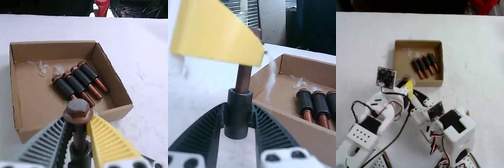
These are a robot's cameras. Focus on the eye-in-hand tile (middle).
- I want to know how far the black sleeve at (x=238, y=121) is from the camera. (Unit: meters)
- Estimated at 0.118 m.
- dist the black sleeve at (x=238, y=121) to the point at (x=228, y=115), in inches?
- approx 0.3 in
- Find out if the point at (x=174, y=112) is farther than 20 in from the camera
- Nope
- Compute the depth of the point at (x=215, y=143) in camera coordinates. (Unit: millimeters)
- 90 mm, roughly.
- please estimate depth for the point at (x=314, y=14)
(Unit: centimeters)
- It's about 63.7 cm away.
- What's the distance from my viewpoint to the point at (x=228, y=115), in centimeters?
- 12.0 cm from the camera.
